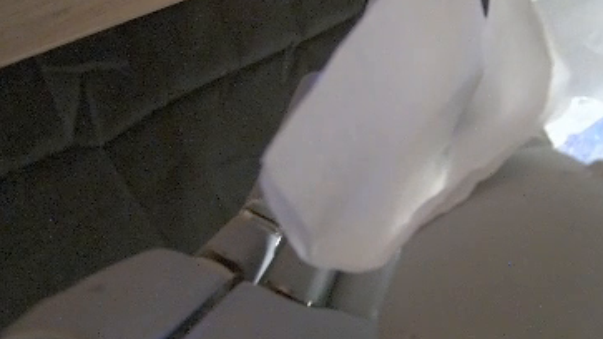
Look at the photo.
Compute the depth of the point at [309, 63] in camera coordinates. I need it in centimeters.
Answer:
approx. 50.4 cm
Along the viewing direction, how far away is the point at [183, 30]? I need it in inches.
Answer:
approx. 19.6 in
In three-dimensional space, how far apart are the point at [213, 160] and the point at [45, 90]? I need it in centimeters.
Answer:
approx. 18.7 cm
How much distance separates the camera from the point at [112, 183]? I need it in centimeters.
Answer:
approx. 52.4 cm
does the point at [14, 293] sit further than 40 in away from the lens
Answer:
no
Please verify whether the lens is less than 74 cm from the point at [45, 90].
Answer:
yes
